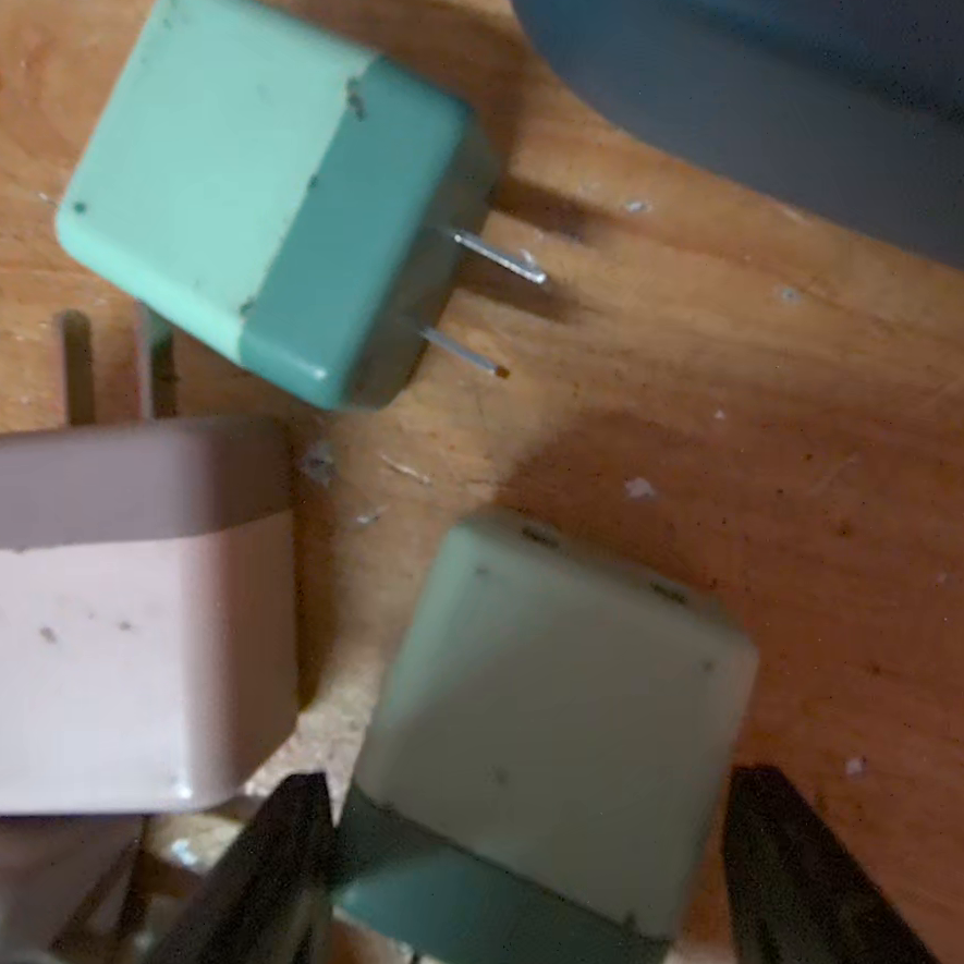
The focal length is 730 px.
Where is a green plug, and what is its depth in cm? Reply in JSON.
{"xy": [560, 716], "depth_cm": 8.2}
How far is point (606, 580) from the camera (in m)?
0.084
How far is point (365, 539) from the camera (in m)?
0.115
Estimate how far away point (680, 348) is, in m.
0.111
